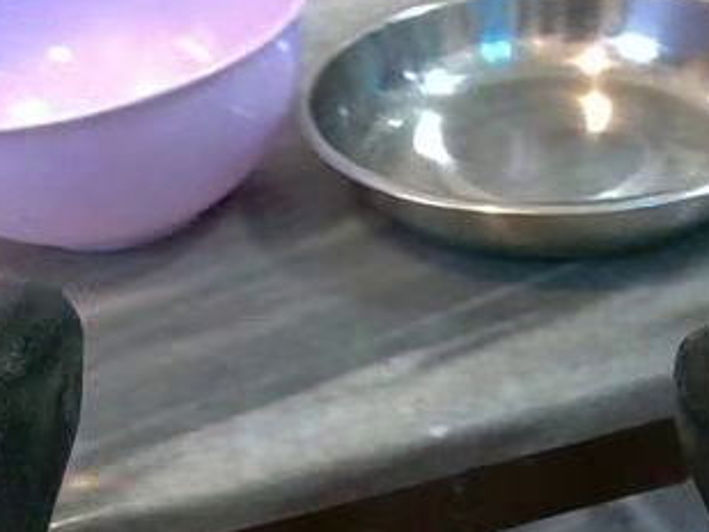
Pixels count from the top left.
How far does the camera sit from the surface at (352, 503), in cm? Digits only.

22

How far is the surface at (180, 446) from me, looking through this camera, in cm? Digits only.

22

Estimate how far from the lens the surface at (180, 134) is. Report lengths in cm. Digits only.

25

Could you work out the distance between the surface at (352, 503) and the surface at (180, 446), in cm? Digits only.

4

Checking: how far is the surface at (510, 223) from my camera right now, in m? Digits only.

0.24

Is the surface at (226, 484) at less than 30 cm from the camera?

yes

